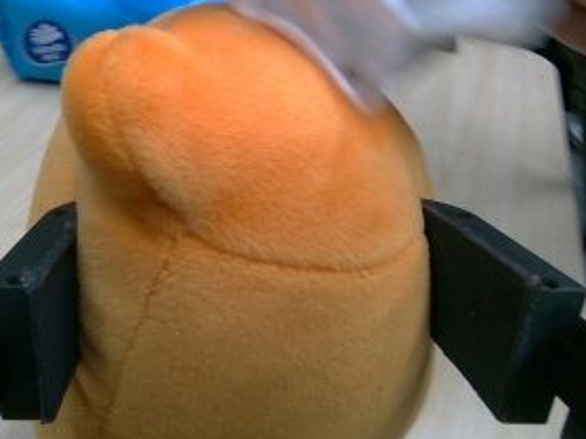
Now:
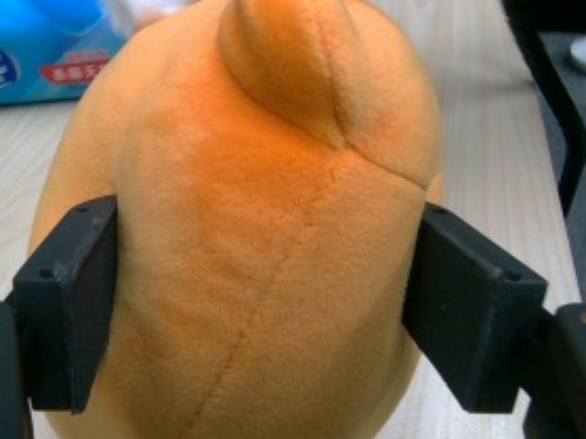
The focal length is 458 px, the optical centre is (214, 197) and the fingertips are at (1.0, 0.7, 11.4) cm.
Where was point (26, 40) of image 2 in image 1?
[91, 24]
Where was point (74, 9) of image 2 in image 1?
[144, 3]
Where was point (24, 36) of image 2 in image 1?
[89, 19]
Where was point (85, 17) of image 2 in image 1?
[153, 14]
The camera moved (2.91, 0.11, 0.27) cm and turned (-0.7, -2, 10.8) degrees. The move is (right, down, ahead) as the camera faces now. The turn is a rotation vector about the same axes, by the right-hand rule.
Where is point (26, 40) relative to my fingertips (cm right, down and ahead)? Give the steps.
In image 1: (91, 24)
Lens distortion: small
Corrected for the turn = (91, 24) rotated by (0.7, 2, -10.8) degrees = (77, 44)
Shift in x = 77 - 26 = 51 px
Pixels from centre = 77 - 214 = -137 px
Depth = (focal length × move right - pixels from centre × move ahead) / shift = (458 × 2.91 - (-137) × 0.27) / 51 = (1332.78 - (-36.99)) / 51 = 1369.77 / 51 = 26.9 cm
Right of the camera = (x - centre x) × depth / focal length = (26 - 214) × 26.9 / 458 = -11.0 cm
Down from the camera = (y - centre y) × depth / focal length = (40 - 197) × 26.9 / 458 = -9.2 cm
Offset = (right, down, depth) - fingertips = (-11.0, -9.2, 26.9) - (1.0, 0.7, 11.4) = (-12.0, -9.9, 15.5) cm
Between the fingers? no
